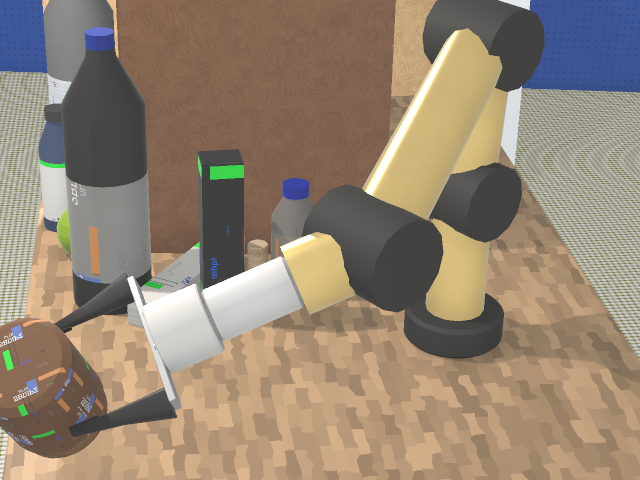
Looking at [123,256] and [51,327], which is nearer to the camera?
[51,327]

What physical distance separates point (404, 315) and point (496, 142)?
0.228 metres

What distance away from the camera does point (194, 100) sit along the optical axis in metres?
1.527

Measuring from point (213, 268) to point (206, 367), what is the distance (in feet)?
0.378

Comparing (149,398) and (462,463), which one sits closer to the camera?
(149,398)

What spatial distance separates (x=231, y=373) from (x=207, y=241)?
0.482ft

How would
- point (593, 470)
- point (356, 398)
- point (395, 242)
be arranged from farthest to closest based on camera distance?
point (356, 398) → point (593, 470) → point (395, 242)

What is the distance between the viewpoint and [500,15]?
126.5cm

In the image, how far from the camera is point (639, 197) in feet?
13.225

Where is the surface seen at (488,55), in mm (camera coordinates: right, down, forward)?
(159, -174, 1258)

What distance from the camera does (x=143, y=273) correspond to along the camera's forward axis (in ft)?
4.848

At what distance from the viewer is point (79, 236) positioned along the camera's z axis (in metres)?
1.444

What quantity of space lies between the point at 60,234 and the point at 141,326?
190mm

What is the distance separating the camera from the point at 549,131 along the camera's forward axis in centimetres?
449.6

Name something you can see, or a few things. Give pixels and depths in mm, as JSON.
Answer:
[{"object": "jar", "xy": [46, 388], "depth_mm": 1049}, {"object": "bottle", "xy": [105, 172], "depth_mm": 1400}]

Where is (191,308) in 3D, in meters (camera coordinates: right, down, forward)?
(-0.104, 0.056, 1.086)

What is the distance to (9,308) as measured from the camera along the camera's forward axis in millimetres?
3343

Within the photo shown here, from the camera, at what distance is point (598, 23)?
15.590ft
